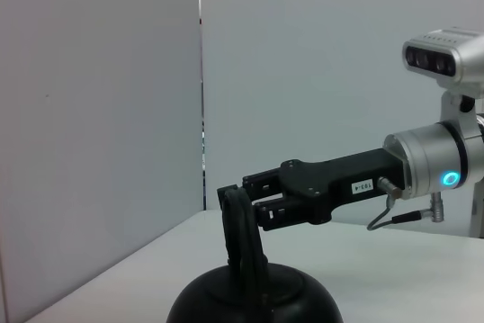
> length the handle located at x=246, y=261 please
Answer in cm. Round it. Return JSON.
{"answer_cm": 8}
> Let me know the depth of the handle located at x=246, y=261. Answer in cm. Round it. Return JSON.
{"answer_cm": 37}
